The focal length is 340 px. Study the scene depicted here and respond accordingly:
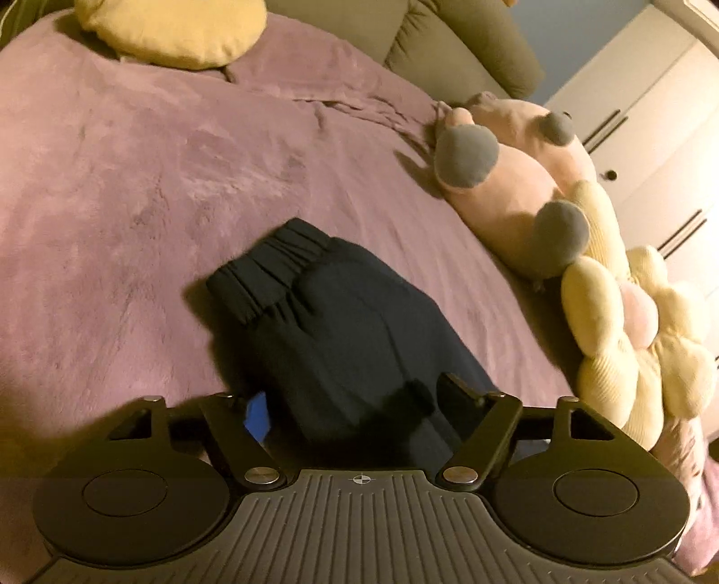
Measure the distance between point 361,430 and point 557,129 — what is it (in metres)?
0.634

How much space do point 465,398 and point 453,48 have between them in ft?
3.749

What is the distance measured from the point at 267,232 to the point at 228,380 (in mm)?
100

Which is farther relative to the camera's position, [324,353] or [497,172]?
[497,172]

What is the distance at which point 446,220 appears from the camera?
1.376 ft

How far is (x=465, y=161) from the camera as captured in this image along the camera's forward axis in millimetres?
417

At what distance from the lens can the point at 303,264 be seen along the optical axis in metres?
0.156

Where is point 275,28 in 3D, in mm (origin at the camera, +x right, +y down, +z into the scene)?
(-129, -414, 379)

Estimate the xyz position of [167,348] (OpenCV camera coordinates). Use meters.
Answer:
(-0.078, 0.021, 0.120)

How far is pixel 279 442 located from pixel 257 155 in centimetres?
21.4

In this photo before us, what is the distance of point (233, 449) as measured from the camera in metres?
0.068

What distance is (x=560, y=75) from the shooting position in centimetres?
152.5

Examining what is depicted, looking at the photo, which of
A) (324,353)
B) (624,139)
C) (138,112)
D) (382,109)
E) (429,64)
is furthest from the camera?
(624,139)

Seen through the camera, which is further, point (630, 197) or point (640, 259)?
point (630, 197)

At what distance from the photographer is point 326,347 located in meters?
0.132

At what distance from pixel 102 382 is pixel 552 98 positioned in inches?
102.68

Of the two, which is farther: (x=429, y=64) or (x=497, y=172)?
(x=429, y=64)

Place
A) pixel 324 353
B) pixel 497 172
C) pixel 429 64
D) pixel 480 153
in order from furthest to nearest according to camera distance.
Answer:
pixel 429 64 → pixel 497 172 → pixel 480 153 → pixel 324 353

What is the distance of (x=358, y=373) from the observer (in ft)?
0.433

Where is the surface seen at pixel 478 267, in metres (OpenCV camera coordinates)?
(0.147, -0.038, 0.394)

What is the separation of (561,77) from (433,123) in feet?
5.907

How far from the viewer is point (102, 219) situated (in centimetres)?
12.4

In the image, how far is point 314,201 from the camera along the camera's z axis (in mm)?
251
